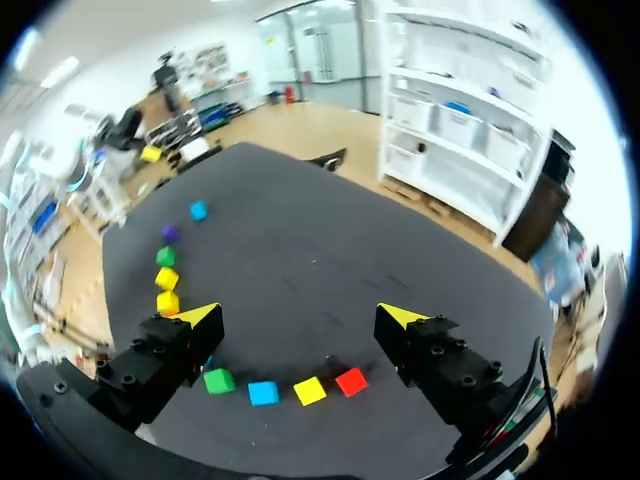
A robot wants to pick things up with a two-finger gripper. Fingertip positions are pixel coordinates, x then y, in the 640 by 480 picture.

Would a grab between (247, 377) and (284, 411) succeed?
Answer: Yes

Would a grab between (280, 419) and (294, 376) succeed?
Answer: No

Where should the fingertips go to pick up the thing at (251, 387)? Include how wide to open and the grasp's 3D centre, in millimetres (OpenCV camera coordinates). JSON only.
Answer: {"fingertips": [[248, 395], [286, 390]], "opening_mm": 54, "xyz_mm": [-52, 212, 216]}

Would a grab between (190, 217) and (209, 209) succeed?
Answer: Yes

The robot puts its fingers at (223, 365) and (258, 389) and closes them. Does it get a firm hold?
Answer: No

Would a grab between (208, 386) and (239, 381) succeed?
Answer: Yes

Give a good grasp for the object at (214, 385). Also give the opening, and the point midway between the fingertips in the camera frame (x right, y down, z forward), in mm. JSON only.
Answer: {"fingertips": [[216, 364], [230, 401]], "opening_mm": 60, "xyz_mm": [-118, 212, 226]}

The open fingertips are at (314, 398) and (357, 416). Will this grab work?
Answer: No

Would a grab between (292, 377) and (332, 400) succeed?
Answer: Yes

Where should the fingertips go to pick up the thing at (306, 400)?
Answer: [[293, 398], [329, 382]]

